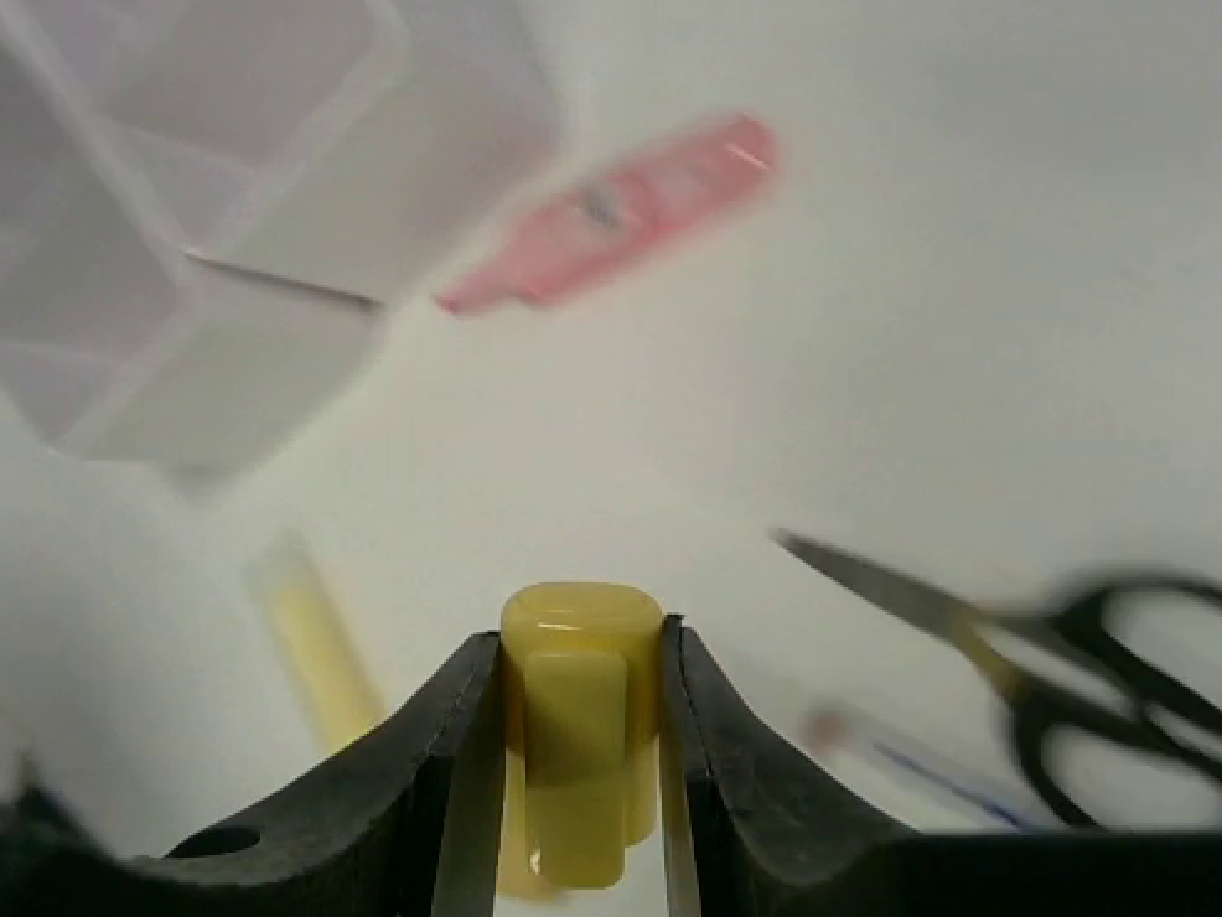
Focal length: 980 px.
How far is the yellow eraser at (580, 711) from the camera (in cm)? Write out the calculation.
Real size ~ 4.7 cm
Edge pixels: (579, 889), (582, 584)
Size in pixels = sqrt((582 - 579)**2 + (889 - 584)**2) = 305 px
Distance = focal length * real size / size in pixels = 980 * 4.7 / 305 = 15.1 cm
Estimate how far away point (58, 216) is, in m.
0.35
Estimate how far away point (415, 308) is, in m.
0.32
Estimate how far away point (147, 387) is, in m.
0.30
